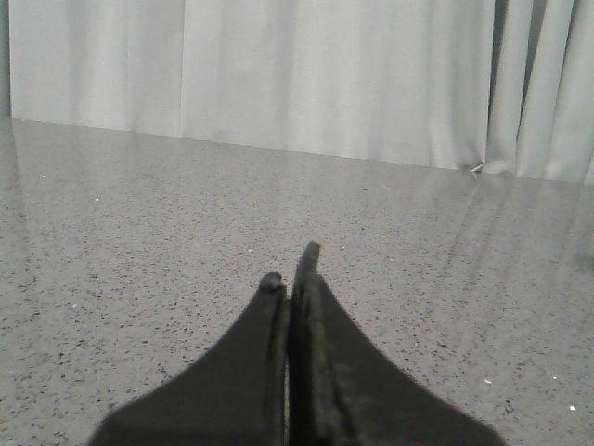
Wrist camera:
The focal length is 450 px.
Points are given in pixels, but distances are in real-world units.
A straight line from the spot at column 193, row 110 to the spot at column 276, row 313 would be twenty-eight inches long.
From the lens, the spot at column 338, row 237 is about seventeen inches away.
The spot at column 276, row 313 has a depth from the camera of four inches.
